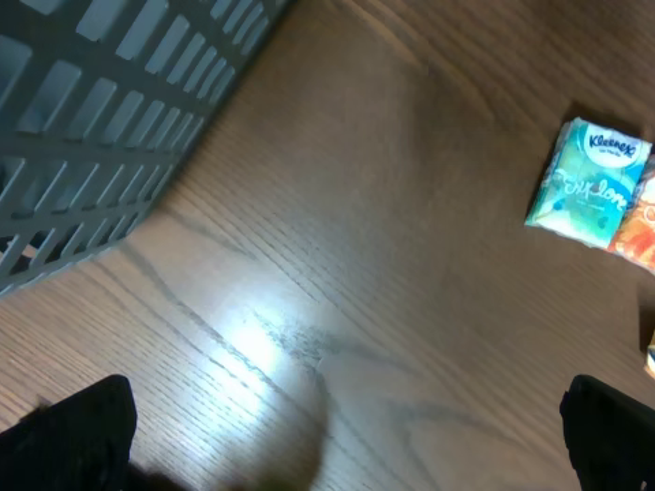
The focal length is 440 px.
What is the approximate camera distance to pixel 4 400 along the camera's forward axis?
0.370 m

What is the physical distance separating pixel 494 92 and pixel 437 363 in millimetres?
201

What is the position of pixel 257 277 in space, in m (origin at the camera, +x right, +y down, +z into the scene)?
(-0.053, 0.024, 0.338)

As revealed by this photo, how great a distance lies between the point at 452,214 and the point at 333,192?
8.8 centimetres

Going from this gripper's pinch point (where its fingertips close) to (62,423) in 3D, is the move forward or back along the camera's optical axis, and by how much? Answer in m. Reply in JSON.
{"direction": "back", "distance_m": 0.020}

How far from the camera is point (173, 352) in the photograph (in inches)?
13.81

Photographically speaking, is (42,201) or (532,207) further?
(532,207)

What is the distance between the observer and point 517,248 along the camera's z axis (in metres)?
0.315

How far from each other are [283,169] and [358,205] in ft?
0.200

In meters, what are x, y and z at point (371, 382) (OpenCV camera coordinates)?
(0.034, 0.104, 0.336)

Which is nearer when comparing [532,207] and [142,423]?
[532,207]

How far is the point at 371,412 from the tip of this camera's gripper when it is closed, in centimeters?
26.3

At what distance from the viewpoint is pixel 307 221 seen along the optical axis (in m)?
0.329

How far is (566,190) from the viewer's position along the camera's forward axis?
28.0 centimetres

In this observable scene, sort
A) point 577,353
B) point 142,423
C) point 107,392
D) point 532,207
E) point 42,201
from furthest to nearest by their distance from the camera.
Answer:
point 142,423 → point 577,353 → point 532,207 → point 42,201 → point 107,392

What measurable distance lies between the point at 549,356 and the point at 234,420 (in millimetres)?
246

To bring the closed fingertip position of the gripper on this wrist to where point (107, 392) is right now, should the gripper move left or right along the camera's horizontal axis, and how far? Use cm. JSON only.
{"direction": "left", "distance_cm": 4.6}

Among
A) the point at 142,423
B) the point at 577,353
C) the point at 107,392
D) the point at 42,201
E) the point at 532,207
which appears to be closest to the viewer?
the point at 107,392

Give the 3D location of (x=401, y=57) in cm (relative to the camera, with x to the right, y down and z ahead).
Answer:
(5.3, -13.3, 31.1)

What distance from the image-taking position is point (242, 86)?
1.065 feet

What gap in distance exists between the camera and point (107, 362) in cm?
35.7

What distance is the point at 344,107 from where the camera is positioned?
0.318 metres

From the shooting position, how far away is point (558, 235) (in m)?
0.311

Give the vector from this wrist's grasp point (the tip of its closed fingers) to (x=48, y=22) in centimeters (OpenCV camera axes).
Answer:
(-7.9, -9.5, 2.8)

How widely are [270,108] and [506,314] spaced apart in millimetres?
229

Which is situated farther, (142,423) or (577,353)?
(142,423)

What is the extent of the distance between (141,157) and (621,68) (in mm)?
316
